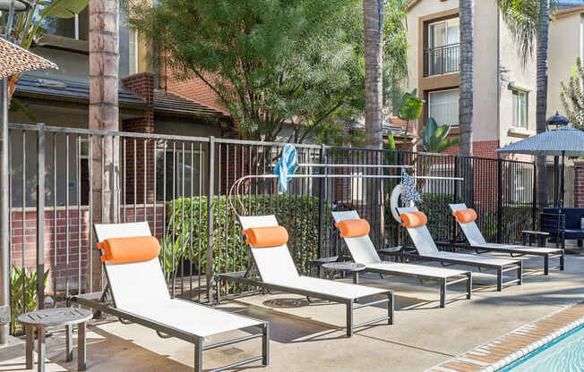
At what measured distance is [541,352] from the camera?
17.2 feet

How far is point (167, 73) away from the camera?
15.5m

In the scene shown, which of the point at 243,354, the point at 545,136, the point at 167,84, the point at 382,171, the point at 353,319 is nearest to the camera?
the point at 243,354

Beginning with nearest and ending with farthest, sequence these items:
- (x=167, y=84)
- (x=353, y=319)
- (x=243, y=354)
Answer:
(x=243, y=354) → (x=353, y=319) → (x=167, y=84)

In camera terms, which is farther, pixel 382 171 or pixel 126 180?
pixel 126 180

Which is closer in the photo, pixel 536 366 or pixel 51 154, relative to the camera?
pixel 536 366

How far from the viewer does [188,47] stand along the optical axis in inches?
443

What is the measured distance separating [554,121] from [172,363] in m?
12.2

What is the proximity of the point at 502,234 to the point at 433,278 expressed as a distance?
25.4 ft

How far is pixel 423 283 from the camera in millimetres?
8578

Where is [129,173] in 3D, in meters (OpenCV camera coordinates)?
(-4.03, -0.32, 13.20)

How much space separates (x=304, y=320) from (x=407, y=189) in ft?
13.8

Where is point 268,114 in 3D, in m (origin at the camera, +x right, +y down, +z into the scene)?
(-0.54, -1.65, 12.16)

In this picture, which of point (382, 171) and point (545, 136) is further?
point (545, 136)

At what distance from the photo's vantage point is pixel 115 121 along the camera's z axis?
252 inches

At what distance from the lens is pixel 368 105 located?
10633 mm

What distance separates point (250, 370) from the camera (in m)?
4.57

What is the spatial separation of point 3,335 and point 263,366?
2544 millimetres

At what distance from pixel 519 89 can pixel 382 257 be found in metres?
16.9

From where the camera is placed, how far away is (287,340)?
5.46m

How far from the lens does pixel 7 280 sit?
5.10 m

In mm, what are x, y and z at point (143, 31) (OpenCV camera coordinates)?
(-3316, -3457, 11914)

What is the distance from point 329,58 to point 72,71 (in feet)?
21.7
